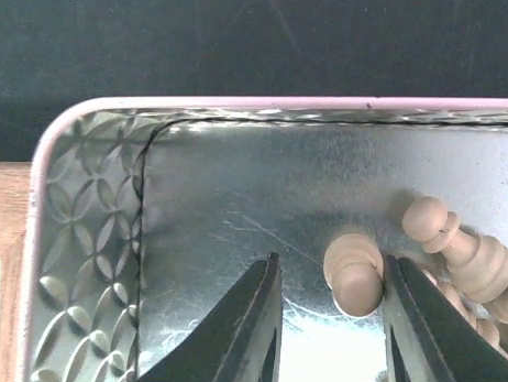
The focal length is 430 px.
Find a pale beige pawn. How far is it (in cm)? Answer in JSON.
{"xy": [482, 265], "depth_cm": 10.5}
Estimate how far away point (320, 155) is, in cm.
12.1
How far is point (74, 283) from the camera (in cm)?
8.8
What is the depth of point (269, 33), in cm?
12.7
